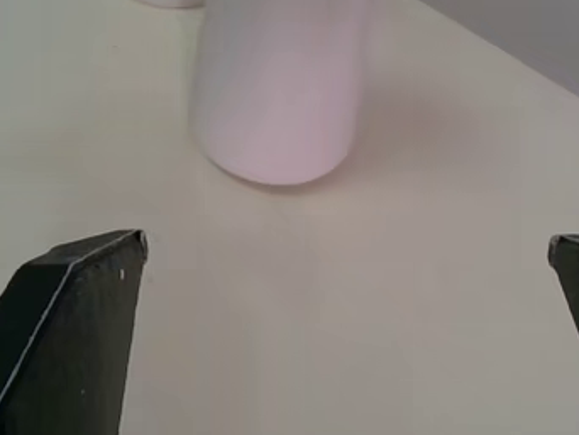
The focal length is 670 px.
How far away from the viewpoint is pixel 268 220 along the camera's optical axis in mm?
308

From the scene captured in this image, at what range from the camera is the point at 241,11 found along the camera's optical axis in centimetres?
24.4

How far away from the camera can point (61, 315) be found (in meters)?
0.071

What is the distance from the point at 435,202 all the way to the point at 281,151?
0.090 m

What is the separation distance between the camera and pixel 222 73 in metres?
0.267

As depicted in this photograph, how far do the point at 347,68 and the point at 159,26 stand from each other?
16.0cm

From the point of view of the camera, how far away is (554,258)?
0.336ft

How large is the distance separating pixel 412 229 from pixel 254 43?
12.1 cm

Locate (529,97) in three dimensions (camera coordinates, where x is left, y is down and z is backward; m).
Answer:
(-0.147, -0.074, -0.405)

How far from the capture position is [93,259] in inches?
3.27

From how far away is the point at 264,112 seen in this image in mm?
273

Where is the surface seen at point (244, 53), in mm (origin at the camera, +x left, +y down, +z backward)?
(17, -63, -255)

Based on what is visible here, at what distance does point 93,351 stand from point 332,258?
0.223 meters

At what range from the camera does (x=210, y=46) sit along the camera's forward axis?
0.264 meters

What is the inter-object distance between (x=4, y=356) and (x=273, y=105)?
216 millimetres

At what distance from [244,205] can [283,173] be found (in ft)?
0.086

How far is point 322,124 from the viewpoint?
287mm

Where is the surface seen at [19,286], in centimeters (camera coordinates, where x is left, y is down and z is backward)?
(2.9, 0.8, -7.3)
